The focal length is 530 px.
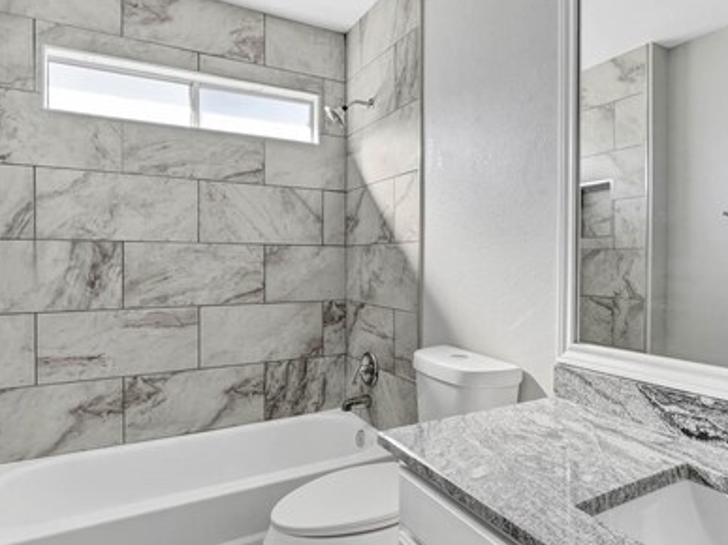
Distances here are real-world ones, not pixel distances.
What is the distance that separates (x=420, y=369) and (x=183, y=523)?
3.43ft

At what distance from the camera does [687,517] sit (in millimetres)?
940

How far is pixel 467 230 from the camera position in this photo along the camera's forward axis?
200 cm

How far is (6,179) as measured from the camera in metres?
2.57

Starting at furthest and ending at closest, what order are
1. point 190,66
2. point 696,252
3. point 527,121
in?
point 190,66 > point 527,121 > point 696,252

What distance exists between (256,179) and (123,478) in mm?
1575

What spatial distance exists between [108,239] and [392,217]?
1.33 meters

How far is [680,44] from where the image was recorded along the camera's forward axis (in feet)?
3.83

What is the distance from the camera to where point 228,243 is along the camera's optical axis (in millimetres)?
2899

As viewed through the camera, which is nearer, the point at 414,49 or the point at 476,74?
the point at 476,74

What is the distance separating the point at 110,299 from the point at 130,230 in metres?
0.34

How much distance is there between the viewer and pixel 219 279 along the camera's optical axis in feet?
9.48

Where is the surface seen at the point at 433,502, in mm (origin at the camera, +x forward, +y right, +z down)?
(1053, 145, 461)

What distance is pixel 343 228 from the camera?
317cm

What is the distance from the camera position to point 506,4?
5.78 ft

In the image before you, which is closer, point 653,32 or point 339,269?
point 653,32

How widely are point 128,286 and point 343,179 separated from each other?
124 centimetres

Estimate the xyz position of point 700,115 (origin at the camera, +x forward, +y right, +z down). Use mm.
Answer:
(1112, 770, -359)

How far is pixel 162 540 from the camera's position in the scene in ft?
6.75

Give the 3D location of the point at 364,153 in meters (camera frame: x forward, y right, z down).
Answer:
(2.94, 0.02, -0.65)

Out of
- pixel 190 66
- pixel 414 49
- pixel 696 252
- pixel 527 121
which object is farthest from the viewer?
pixel 190 66

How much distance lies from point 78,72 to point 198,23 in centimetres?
60
